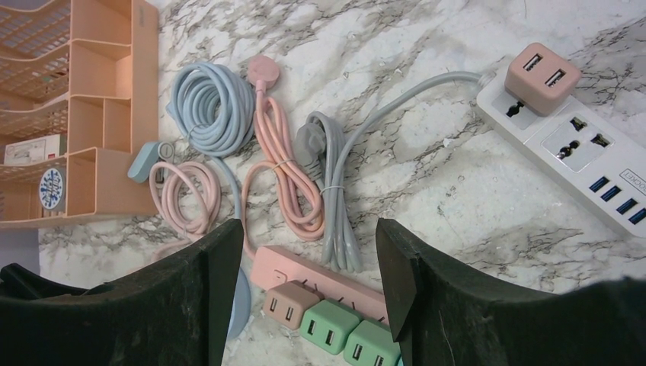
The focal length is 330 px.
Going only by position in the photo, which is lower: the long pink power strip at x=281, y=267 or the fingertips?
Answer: The long pink power strip at x=281, y=267
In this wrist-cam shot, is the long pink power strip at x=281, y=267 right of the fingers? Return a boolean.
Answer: False
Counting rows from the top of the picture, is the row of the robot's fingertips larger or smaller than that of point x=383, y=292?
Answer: Smaller
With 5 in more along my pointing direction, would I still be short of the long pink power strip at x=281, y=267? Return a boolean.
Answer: False
